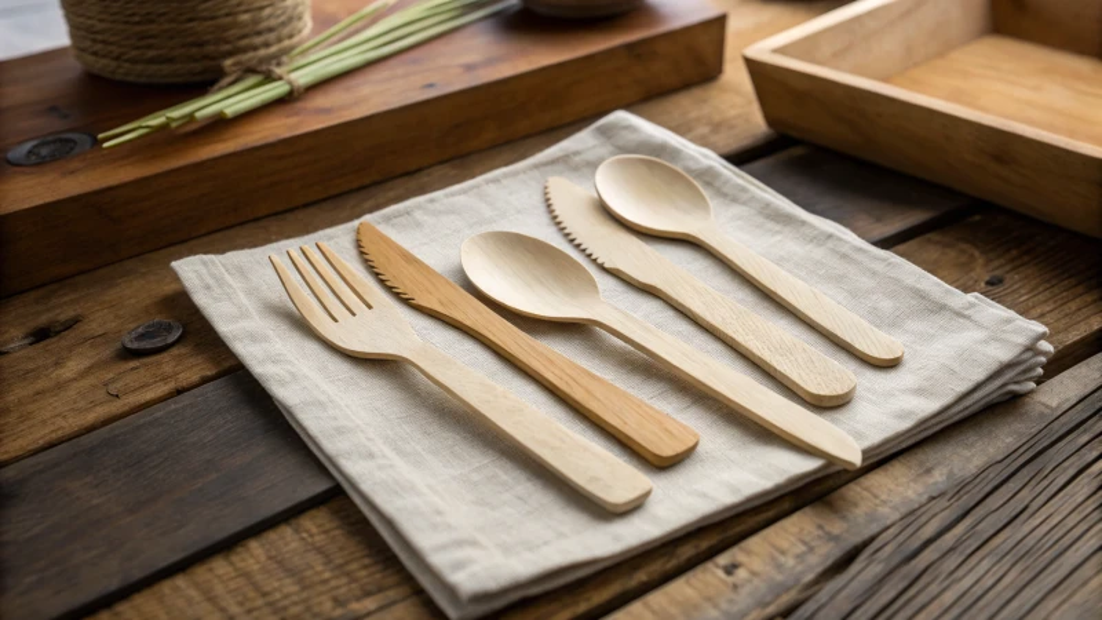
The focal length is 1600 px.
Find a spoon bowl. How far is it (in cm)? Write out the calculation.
Location: (529, 276)
Edge pixels: (462, 248), (598, 303)
Size in the image = sqrt((598 - 462)**2 + (303 - 248)**2) = 147 px
Physical size ~ 5.3 cm
Depth = focal length * physical size / size in the image = 1600 * 5.3 / 147 = 57.7 cm
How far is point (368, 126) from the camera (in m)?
0.68
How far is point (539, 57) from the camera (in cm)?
74.0
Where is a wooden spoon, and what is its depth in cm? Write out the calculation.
Location: (583, 303)
Edge pixels: (464, 243), (858, 458)
Size in the image = sqrt((858 - 464)**2 + (458 - 243)**2) = 449 px
Physical size ~ 15.8 cm
Depth = focal length * physical size / size in the image = 1600 * 15.8 / 449 = 56.3 cm
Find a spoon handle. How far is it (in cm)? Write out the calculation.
Location: (733, 389)
Edge pixels: (595, 312), (860, 460)
Size in the image = sqrt((860 - 595)**2 + (460 - 312)**2) = 304 px
Physical size ~ 9.8 cm
Depth = focal length * physical size / size in the image = 1600 * 9.8 / 304 = 51.6 cm
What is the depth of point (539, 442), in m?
0.49
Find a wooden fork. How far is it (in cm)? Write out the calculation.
Location: (459, 380)
Edge pixels: (269, 256), (641, 502)
Size in the image = sqrt((641 - 269)**2 + (502 - 256)**2) = 446 px
Physical size ~ 14.4 cm
Depth = focal length * physical size / size in the image = 1600 * 14.4 / 446 = 51.7 cm
